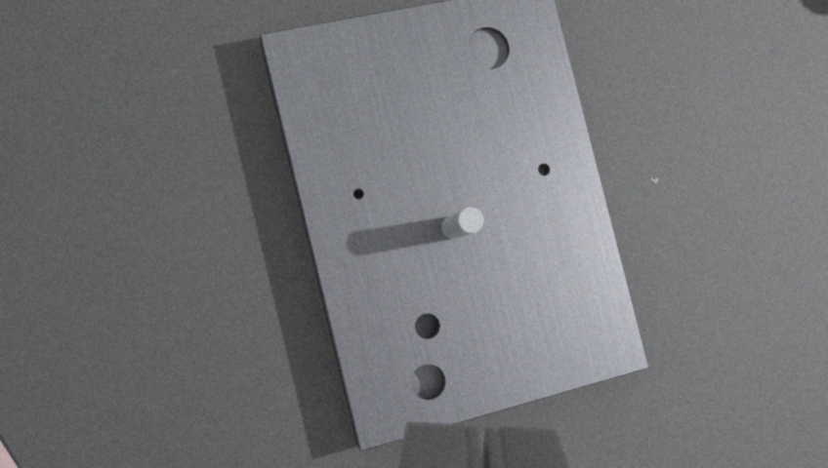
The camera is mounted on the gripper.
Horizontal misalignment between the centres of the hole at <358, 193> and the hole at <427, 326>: 5.5 centimetres
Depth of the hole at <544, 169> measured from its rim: 0.7 centimetres
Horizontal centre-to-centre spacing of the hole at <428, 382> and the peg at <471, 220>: 5.8 centimetres
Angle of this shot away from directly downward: 11°
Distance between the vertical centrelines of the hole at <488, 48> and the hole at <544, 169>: 5.2 centimetres
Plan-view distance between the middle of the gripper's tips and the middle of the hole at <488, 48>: 13.0 centimetres
